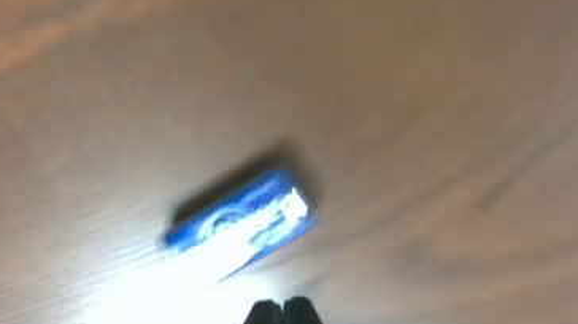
- Determine whether the blue Oreo packet is wider than 3.5 in. (Y/N)
- N.
- What's the physical length of the blue Oreo packet?
- ~2.9 in.
- camera to the blue Oreo packet distance pls
- ~10.9 in.
